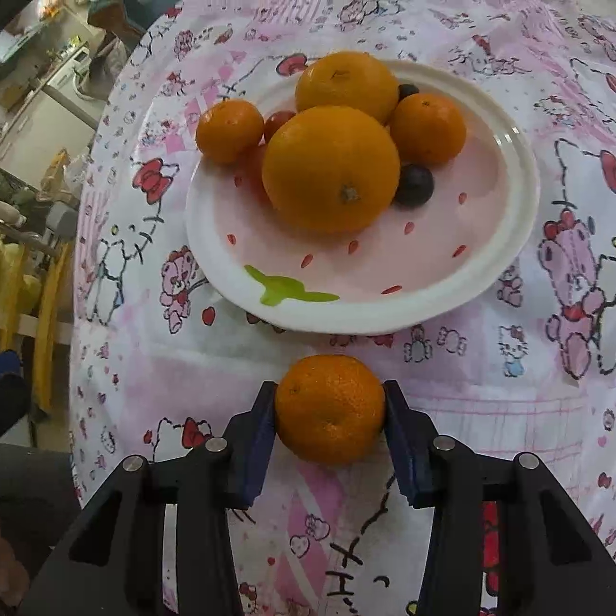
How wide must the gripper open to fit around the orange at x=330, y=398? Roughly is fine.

40 mm, roughly.

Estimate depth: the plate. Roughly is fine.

The camera is 133 mm from the plate.

